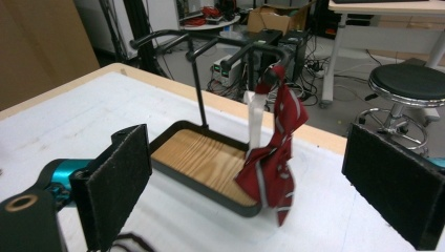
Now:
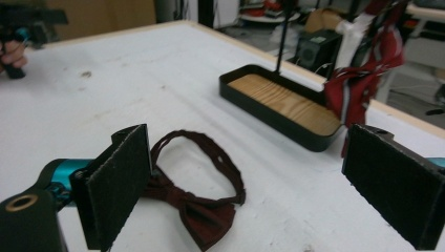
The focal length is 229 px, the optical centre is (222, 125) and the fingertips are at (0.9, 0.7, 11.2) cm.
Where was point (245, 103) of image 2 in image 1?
[174, 175]
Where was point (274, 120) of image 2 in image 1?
[204, 191]
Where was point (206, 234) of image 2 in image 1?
out of view
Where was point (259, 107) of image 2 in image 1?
[188, 180]
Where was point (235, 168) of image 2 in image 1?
out of view
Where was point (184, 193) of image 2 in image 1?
out of view
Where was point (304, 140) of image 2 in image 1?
[236, 207]
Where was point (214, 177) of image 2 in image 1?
out of view
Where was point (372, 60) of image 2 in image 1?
[277, 133]
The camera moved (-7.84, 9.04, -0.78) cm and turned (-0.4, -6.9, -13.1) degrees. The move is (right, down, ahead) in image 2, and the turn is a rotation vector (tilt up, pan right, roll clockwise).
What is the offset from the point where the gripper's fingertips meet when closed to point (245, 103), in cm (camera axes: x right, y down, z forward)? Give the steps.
In image 1: (174, 175)
Lens distortion: small
With the camera's turn undone = (174, 175) rotated by (0.4, 6.9, 13.1) degrees = (192, 164)
Shift in y = 164 − 103 = 61 px
Pixels from centre = 164 − 125 = 39 px
Depth = (focal length × move down − pixels from centre × move ahead) ÷ shift = (229 × 9.04 − 39 × (-0.78)) ÷ 61 = (2070.16 − (-30.42)) ÷ 61 = 2100.58 ÷ 61 = 34.4 cm
Right of the camera = (x − centre x) × depth ÷ focal length = (245 − 222) × 34.4 ÷ 229 = 3.5 cm
Down from the camera = (y − centre y) × depth ÷ focal length = (103 − 125) × 34.4 ÷ 229 = -3.3 cm
Offset = (right, down, depth) − fingertips = (3.5, -3.3, 34.4) − (0.9, 0.7, 11.2) = (2.6, -4.0, 23.2) cm
If I closed now, would that point be between the fingertips? no
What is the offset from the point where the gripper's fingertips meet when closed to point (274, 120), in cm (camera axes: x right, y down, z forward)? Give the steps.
In image 1: (204, 191)
Lens distortion: small
With the camera's turn undone = (204, 191) rotated by (0.4, 6.9, 13.1) degrees = (217, 186)
Shift in y = 186 − 120 = 66 px
Pixels from centre = 186 − 125 = 61 px
Depth = (focal length × move down − pixels from centre × move ahead) ÷ shift = (229 × 9.04 − 61 × (-0.78)) ÷ 66 = (2070.16 − (-47.58)) ÷ 66 = 2117.74 ÷ 66 = 32.1 cm
Right of the camera = (x − centre x) × depth ÷ focal length = (274 − 222) × 32.1 ÷ 229 = 7.3 cm
Down from the camera = (y − centre y) × depth ÷ focal length = (120 − 125) × 32.1 ÷ 229 = -0.7 cm
Offset = (right, down, depth) − fingertips = (7.3, -0.7, 32.1) − (0.9, 0.7, 11.2) = (6.4, -1.4, 20.9) cm
If I closed now, would that point be between the fingertips? no
